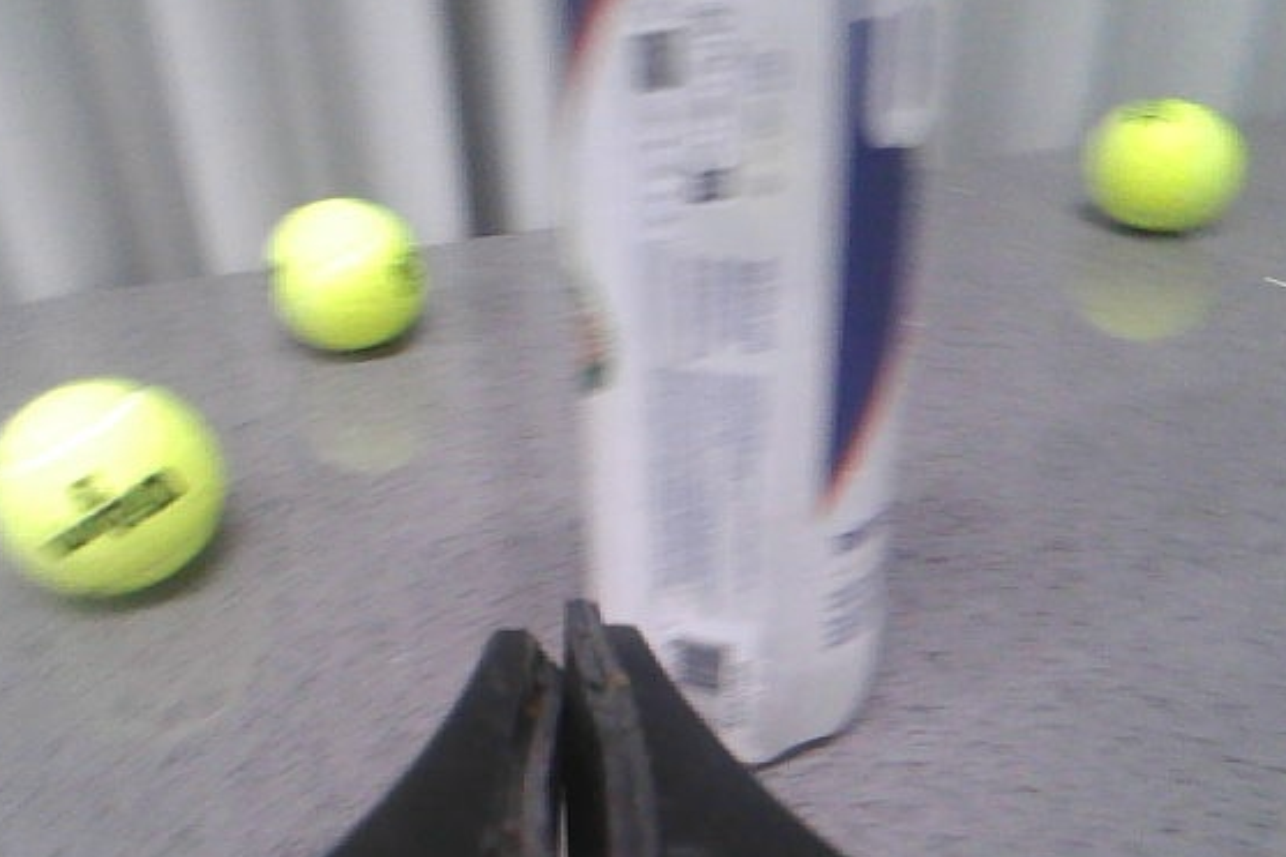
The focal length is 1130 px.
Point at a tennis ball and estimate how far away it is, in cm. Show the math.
Location: (102, 474)
Endpoints: (54, 388), (151, 583)
Size in the image = √((151 − 54)² + (583 − 388)²) = 218 px
Real size ≈ 6.7 cm
Depth = focal length × real size ÷ size in the image = 1130 × 6.7 ÷ 218 = 34.7 cm
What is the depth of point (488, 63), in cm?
63.5
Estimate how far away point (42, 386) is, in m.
0.515
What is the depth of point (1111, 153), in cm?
58.8
